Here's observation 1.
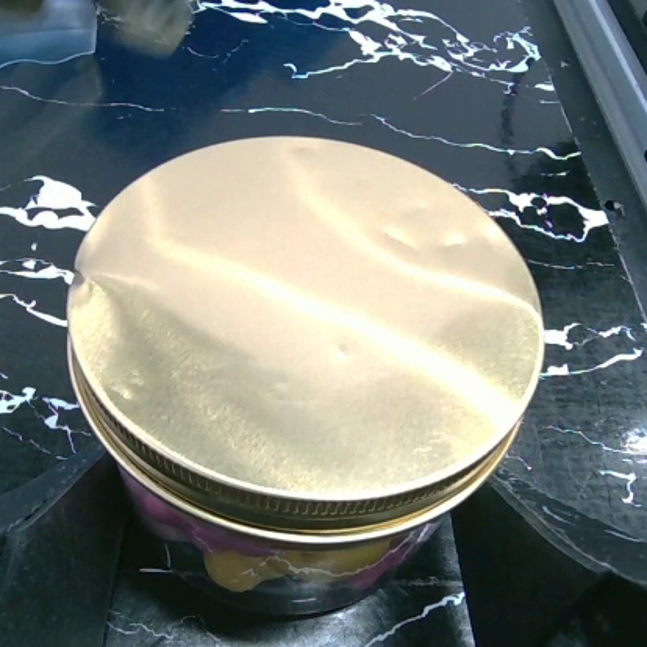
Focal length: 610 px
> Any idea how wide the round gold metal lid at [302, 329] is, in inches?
approximately 3.0 inches
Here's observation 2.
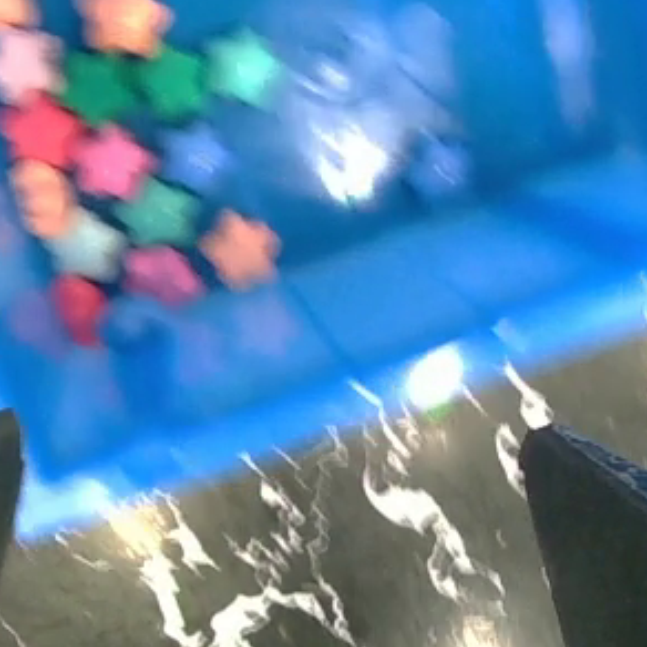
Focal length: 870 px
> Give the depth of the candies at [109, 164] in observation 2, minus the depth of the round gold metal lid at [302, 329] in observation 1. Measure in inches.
6.9 inches
